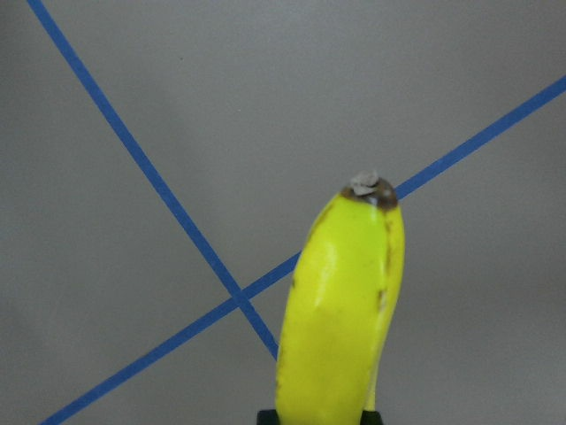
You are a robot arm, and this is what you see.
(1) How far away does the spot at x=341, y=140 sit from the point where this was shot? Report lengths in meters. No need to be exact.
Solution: 0.32
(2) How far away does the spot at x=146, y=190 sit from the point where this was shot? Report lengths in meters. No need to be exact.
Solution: 0.34
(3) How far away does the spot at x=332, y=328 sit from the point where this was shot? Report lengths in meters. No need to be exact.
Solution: 0.12
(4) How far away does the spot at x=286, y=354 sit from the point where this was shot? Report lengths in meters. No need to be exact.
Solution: 0.13
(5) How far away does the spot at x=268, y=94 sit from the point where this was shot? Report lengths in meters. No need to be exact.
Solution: 0.32
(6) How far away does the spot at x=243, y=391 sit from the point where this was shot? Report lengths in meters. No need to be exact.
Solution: 0.34
